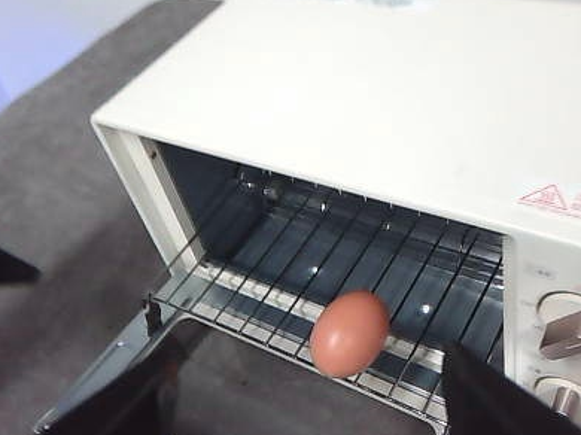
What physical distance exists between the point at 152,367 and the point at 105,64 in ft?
2.962

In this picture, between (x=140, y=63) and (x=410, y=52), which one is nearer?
(x=410, y=52)

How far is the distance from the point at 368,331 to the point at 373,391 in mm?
57

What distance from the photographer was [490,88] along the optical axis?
38.4 cm

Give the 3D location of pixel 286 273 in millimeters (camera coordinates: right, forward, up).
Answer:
(-3, 564, -47)

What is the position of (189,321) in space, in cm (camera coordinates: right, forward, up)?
(-8.6, 58.0, -8.9)

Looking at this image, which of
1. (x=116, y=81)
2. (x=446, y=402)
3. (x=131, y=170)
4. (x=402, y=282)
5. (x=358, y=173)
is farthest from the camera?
(x=116, y=81)

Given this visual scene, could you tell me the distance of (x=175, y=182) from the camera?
1.686 feet

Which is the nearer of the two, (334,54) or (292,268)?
(334,54)

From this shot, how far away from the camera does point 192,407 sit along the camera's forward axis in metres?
0.517

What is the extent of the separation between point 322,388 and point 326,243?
131 millimetres

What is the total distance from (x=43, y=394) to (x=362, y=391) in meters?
0.271

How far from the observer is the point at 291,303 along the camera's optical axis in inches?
20.24

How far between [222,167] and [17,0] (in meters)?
0.862

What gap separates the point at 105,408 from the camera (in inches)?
3.77

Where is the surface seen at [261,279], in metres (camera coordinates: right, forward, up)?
(-0.024, 0.561, -0.052)

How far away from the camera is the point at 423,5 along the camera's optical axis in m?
0.469

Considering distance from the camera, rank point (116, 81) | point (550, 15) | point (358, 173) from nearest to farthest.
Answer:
point (358, 173) → point (550, 15) → point (116, 81)

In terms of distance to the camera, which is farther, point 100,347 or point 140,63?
point 140,63

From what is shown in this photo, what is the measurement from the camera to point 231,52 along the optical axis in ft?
1.571

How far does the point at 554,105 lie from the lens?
36.2 centimetres

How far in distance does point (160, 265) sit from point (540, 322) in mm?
387

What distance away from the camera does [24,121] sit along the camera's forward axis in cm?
88.0
